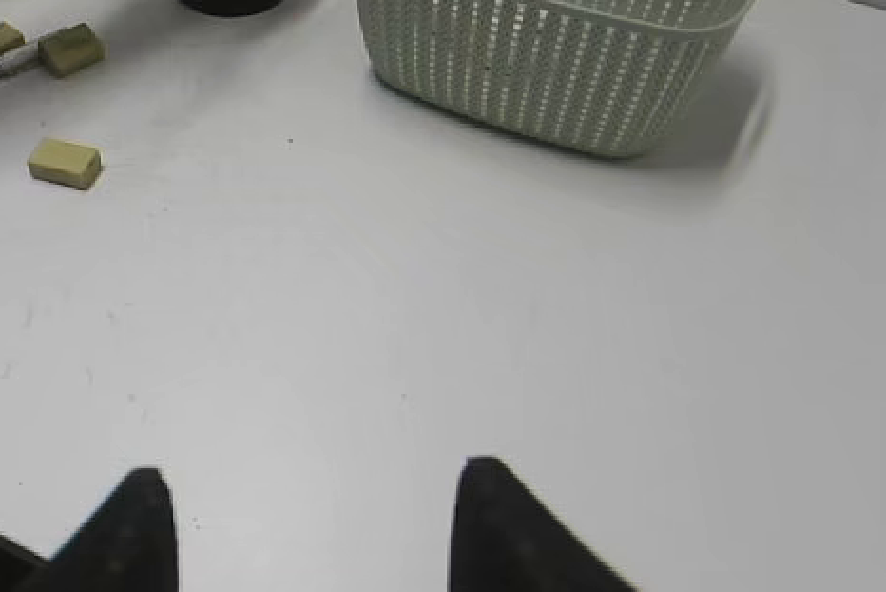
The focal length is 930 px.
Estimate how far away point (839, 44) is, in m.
0.579
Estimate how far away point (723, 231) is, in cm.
47.8
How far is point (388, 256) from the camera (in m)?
0.467
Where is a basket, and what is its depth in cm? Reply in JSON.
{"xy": [575, 35], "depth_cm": 45.2}
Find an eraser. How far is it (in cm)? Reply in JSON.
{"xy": [59, 160], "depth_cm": 49.3}
